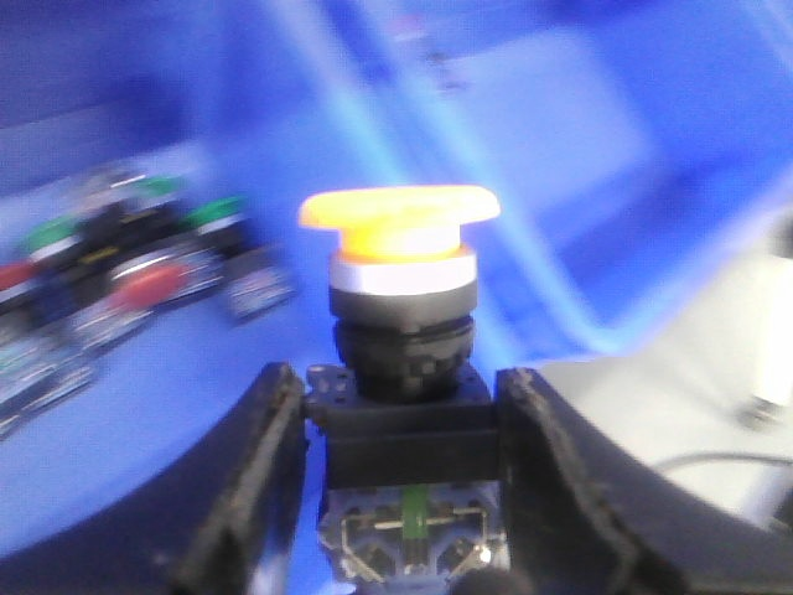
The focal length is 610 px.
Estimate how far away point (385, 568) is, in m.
0.107
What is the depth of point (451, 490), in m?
0.107
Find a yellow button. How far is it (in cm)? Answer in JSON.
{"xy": [400, 223], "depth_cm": 9.8}
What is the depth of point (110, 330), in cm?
34.1
